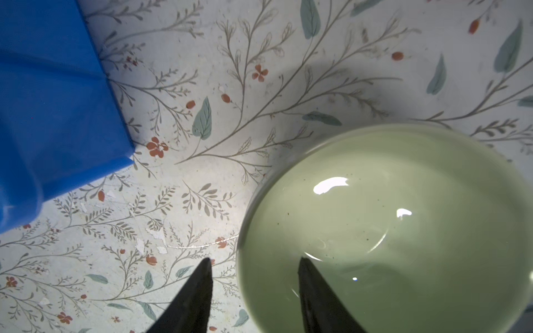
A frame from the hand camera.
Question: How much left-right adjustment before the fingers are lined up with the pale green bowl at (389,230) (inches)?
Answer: right 4.2 in

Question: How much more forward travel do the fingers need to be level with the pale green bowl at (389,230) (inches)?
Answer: ~1.8 in

